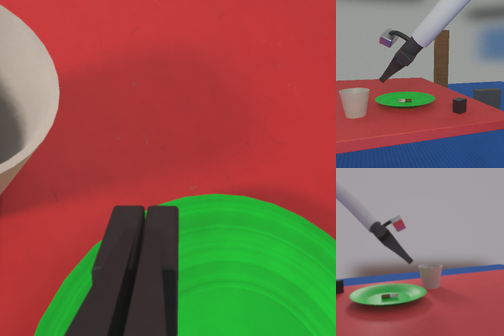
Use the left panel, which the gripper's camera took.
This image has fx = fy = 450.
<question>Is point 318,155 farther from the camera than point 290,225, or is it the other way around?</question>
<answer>point 318,155</answer>
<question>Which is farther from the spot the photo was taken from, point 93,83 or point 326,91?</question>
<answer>point 326,91</answer>
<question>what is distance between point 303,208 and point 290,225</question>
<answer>44 millimetres</answer>
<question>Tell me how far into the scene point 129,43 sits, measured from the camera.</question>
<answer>311 millimetres</answer>
